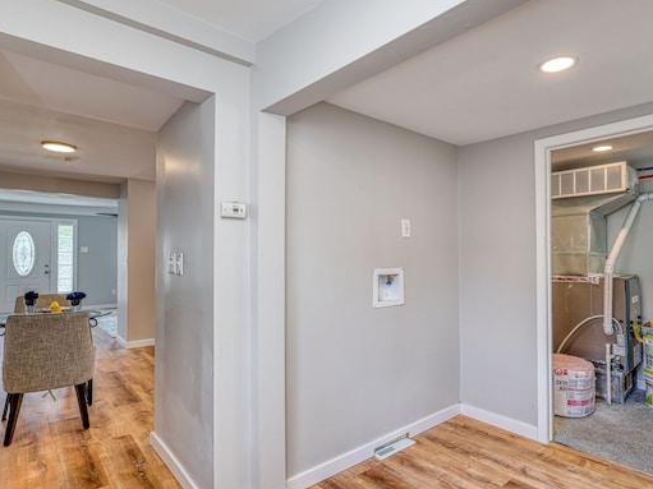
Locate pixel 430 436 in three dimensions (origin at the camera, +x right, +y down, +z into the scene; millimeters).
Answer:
(754, 1390, 2765)

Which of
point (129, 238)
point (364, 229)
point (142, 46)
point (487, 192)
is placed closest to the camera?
point (142, 46)

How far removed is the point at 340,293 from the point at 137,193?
4331mm

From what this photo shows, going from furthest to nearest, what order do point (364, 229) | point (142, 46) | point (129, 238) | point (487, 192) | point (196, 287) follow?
1. point (129, 238)
2. point (487, 192)
3. point (364, 229)
4. point (196, 287)
5. point (142, 46)

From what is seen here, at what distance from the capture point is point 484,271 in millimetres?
3009

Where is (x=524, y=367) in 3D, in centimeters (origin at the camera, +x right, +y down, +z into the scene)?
(144, 89, 273)

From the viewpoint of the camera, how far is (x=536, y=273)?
2.67 m

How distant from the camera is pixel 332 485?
2217mm

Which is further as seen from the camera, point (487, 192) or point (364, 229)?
point (487, 192)

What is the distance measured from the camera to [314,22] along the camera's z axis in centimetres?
167

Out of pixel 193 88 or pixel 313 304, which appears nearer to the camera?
pixel 193 88

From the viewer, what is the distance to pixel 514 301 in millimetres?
2802

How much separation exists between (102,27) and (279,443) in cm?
202

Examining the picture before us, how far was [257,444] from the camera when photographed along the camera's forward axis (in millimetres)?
1974

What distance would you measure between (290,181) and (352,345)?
1.07 metres

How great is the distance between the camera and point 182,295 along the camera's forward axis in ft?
7.67

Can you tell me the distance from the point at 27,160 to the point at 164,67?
3563 millimetres

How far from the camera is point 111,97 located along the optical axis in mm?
2371

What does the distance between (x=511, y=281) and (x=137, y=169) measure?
4.32 meters

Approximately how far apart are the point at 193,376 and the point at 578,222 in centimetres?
344

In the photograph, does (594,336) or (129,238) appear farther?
(129,238)

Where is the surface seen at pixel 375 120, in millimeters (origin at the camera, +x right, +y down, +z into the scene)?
(327, -815, 2595)

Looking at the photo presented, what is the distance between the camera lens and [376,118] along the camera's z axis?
2571 millimetres
